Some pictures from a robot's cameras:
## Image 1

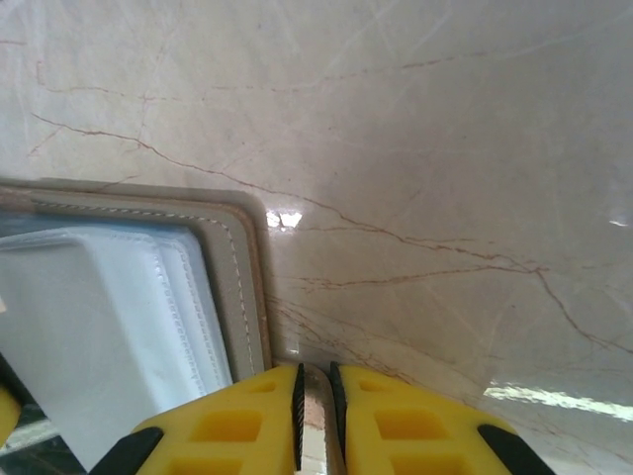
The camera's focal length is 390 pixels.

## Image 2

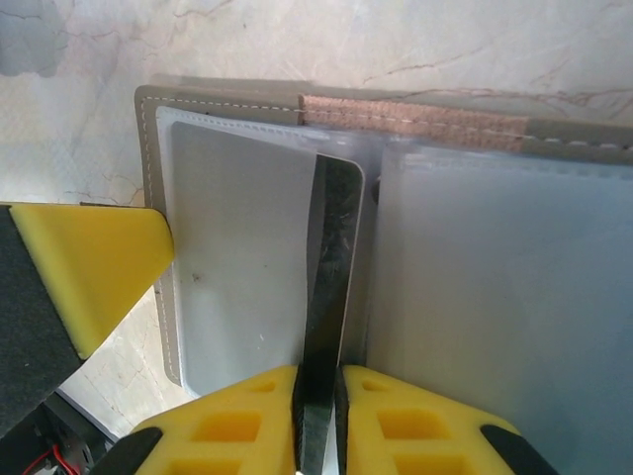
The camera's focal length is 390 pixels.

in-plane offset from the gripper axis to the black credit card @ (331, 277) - Right 0.3 cm, then up 3.0 cm.
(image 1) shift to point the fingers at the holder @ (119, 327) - Left 5.1 cm, then up 0.8 cm.
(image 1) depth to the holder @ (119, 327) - 10.0 cm.
